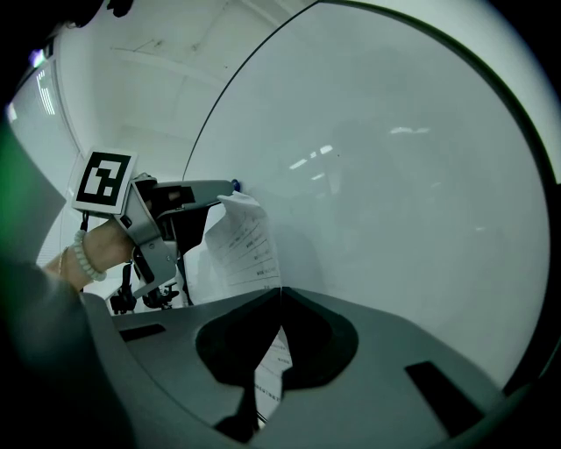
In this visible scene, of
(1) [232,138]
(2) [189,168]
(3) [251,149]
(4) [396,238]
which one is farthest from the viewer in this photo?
(2) [189,168]

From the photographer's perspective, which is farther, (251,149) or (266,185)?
(251,149)

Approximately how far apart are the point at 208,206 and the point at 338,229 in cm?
14.7

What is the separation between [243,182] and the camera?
0.631 feet

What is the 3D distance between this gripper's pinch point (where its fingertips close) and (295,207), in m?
0.07

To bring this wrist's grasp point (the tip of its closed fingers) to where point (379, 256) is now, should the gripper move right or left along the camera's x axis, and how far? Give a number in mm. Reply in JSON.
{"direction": "right", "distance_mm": 73}

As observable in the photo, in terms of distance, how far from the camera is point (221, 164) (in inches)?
10.43

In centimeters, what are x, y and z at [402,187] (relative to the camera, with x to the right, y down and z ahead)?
(7.6, -2.2, 6.4)

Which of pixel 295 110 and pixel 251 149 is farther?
pixel 251 149

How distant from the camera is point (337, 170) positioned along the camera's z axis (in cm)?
9.5

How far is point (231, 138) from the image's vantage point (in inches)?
9.40

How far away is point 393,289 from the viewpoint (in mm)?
66

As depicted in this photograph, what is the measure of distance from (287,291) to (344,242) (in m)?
0.06

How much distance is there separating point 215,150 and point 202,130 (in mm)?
353

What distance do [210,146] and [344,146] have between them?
1.382 feet

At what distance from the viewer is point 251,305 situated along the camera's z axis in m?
0.07

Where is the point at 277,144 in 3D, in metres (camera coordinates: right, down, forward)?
(-0.005, -0.092, 0.142)

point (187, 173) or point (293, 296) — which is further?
point (187, 173)

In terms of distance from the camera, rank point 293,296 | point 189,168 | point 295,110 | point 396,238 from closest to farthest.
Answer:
point 396,238
point 293,296
point 295,110
point 189,168

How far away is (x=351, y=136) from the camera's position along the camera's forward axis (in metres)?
0.08

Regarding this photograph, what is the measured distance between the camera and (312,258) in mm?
112

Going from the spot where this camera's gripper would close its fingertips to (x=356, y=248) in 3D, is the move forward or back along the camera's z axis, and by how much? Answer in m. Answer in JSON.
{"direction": "back", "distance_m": 0.020}

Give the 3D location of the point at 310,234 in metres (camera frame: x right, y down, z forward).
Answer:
(0.026, 0.010, 0.114)

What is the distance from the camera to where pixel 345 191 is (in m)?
0.09

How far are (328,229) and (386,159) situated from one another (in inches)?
2.60

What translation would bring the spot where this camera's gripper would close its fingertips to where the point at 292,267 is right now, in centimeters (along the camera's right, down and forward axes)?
(1.8, -1.0, 1.9)

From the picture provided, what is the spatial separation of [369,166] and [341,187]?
0.99 inches
